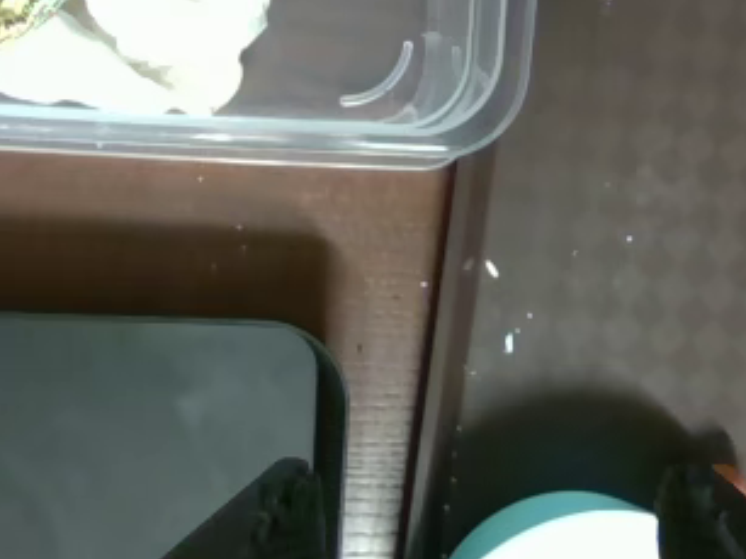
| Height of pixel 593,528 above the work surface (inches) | 1.8 |
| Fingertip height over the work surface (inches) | 7.3 |
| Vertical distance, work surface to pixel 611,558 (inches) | 1.6 |
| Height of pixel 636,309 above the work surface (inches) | 0.0 |
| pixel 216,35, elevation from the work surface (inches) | 1.6 |
